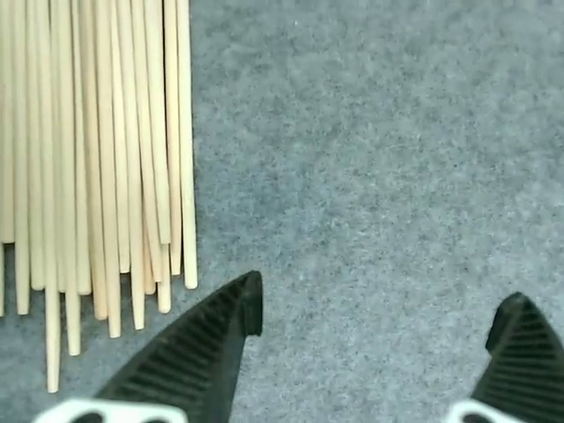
Compute the depth of the chopsticks at (96,158) in camera coordinates. Roughly is fine. Say it as you would aloud.
seventeen centimetres
how far is it the chopsticks at (96,158) to point (314,161)
Roughly is fine. Say it as you would aloud.
ten centimetres
Kindly provide the distance between point (217,84) and point (273,72). Roughly is fine. Say it as you would aloud.
three centimetres
How far away does point (500,76) sit from the point where this was shot? Roughly is fine. Say it as you would aloud.
twenty centimetres
Between point (221,343) and point (273,72), which is at greater depth?
point (273,72)
What's the 3D distance point (500,76) to point (480,334)? Roughly is fine. Say it as you would aloud.
thirteen centimetres
